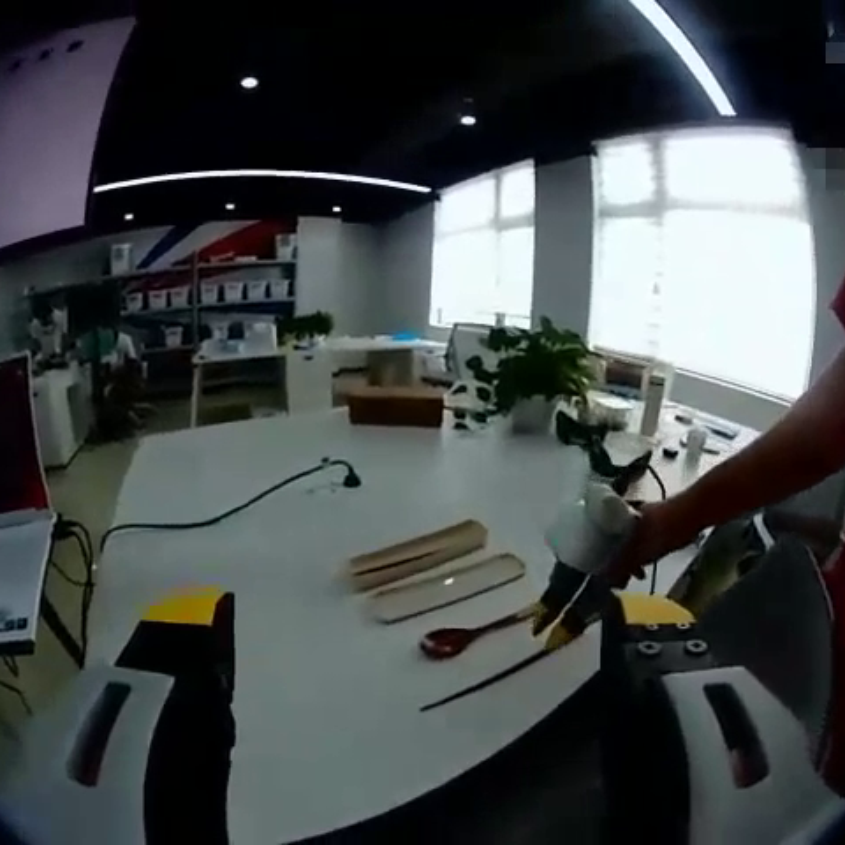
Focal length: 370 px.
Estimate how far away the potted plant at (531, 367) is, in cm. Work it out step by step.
Real size ≈ 30.3 cm
Edge pixels: (497, 327), (559, 400)
Apparent size = √((559 - 497)² + (400 - 327)²) = 96 px
Distance from the camera = focal length × real size / apparent size = 370 × 30.3 / 96 = 116.8 cm
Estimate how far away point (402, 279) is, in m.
5.494
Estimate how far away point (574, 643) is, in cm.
38.3
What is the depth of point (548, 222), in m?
3.003
